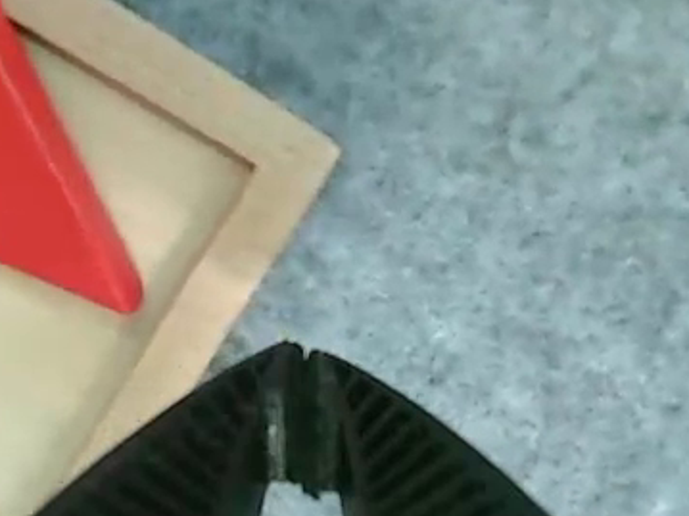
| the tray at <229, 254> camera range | 0.137 m |
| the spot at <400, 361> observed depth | 0.151 m |
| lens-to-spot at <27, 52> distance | 0.133 m |
